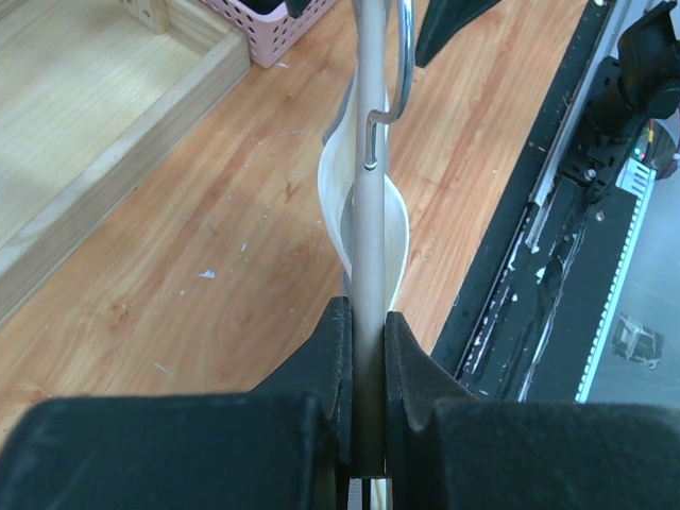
[INFO] closer to viewer point column 551, row 221 vs point column 39, row 360: point column 39, row 360
[INFO] closest between point column 533, row 124 and point column 679, row 353: point column 679, row 353
[INFO] point column 663, row 319 z distance from camera: 47.7 centimetres
[INFO] sensor-to-point column 70, row 139 distance: 46.6 centimetres
[INFO] range to point column 471, row 345: 45.2 centimetres
